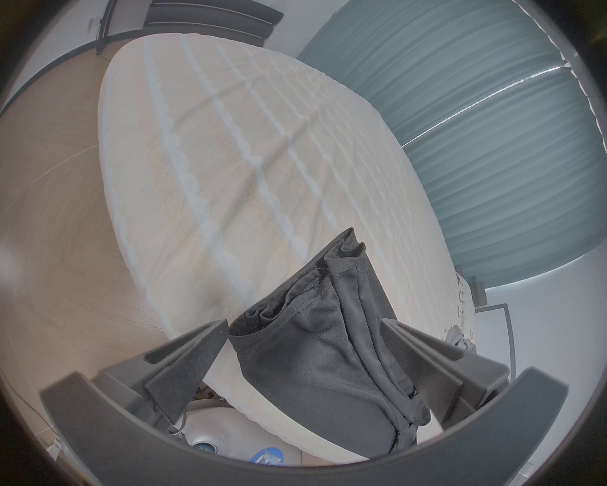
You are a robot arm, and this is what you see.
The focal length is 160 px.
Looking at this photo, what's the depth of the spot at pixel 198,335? 6.7 cm
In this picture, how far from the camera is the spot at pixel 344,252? 20.2 cm
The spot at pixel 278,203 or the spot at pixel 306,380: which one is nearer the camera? the spot at pixel 306,380
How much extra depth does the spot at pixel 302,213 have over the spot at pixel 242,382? 8.9 cm
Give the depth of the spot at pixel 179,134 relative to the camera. 12.6 cm
